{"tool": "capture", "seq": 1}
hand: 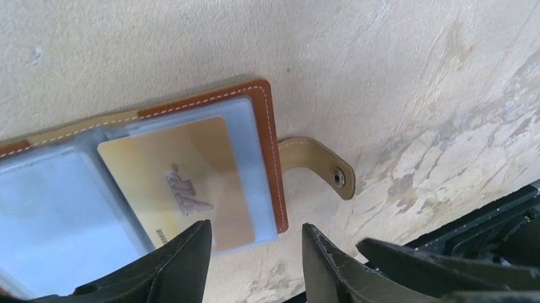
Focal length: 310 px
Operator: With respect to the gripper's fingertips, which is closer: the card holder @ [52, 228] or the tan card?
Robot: tan card
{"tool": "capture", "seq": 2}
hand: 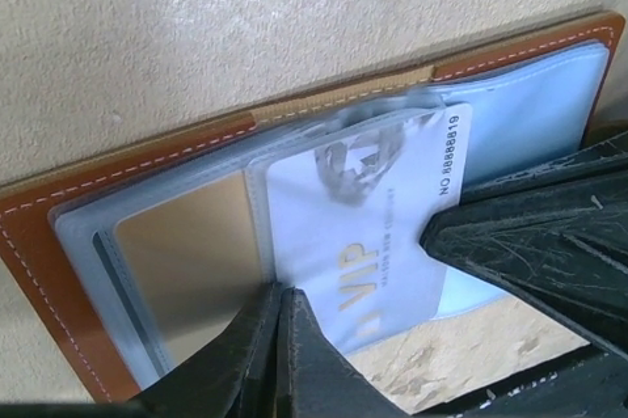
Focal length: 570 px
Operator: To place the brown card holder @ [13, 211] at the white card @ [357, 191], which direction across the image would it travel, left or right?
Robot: right
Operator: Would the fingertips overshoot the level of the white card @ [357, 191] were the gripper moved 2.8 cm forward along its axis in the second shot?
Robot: Yes.
